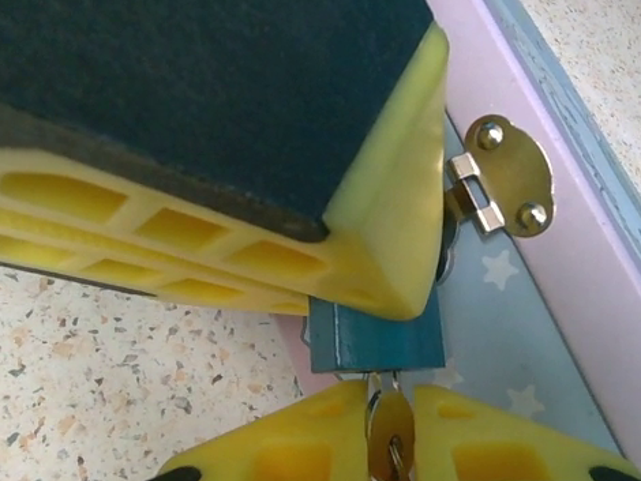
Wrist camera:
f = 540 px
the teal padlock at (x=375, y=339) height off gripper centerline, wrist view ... Up by 2.1 centimeters.
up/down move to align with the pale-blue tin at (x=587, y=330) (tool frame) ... Up by 1.2 centimeters.
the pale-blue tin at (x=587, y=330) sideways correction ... Right by 3.4 centimeters.
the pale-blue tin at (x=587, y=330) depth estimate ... 9.4 centimeters.
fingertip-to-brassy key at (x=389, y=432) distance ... 1.0 centimeters.
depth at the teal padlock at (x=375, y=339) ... 7.8 centimeters.
